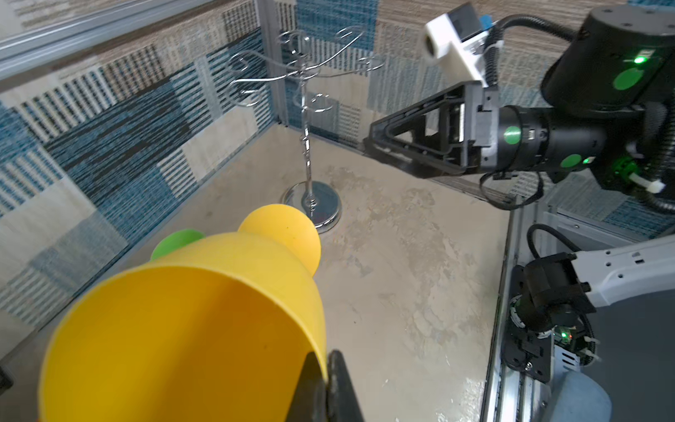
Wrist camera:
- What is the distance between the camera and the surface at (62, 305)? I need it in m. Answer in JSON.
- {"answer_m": 0.521}
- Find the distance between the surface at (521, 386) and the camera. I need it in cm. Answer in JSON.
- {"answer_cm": 47.8}
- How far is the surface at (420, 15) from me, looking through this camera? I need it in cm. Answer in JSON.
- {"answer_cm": 57.9}
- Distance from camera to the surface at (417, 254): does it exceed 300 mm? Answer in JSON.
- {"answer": true}
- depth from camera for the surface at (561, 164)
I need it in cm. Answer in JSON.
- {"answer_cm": 26.5}
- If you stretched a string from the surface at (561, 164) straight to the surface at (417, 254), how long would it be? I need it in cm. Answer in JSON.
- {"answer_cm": 38.3}
